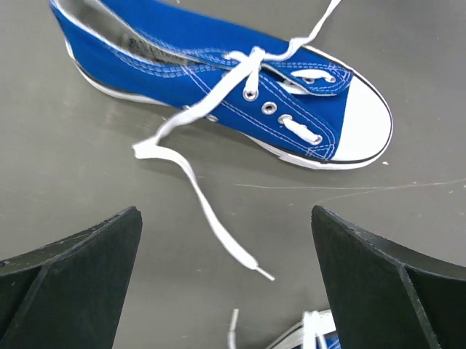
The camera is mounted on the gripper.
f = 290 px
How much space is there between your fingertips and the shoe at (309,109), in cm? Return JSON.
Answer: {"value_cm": 9.2}
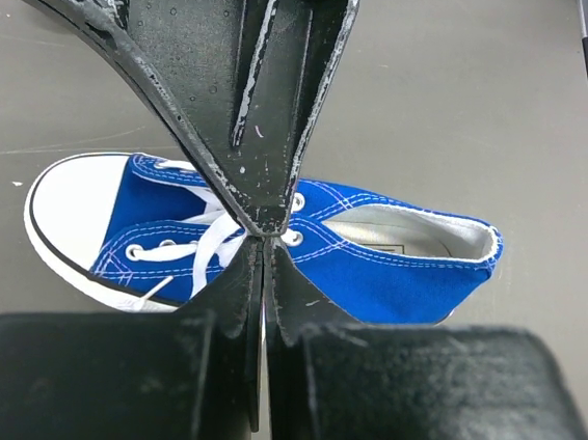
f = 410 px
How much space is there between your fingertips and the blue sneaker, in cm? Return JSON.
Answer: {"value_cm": 9.5}
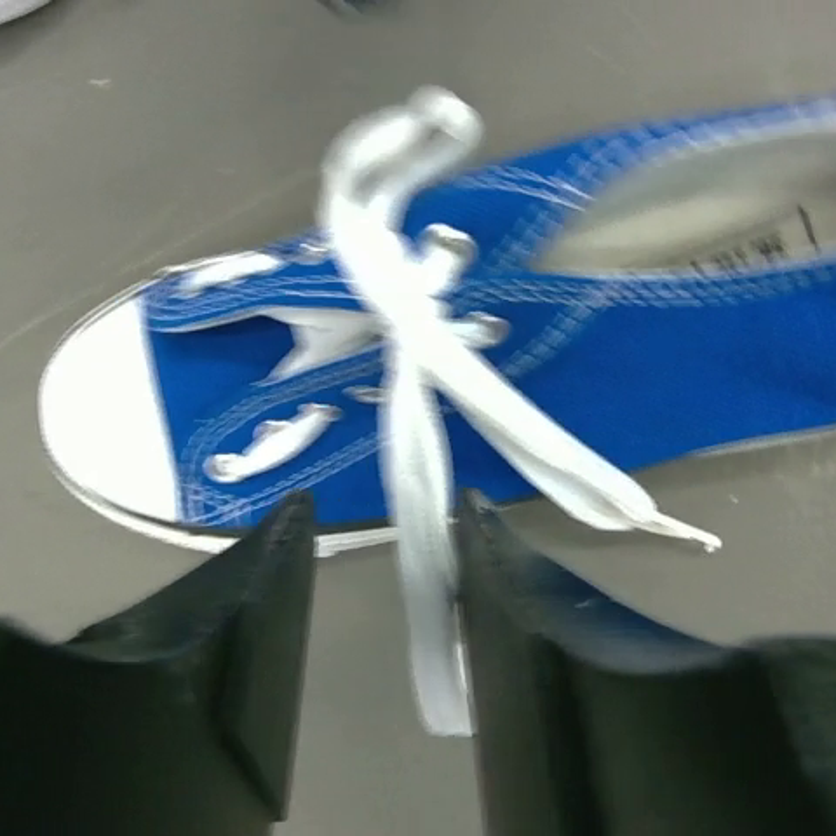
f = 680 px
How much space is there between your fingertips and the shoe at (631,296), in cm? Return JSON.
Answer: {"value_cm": 7.0}
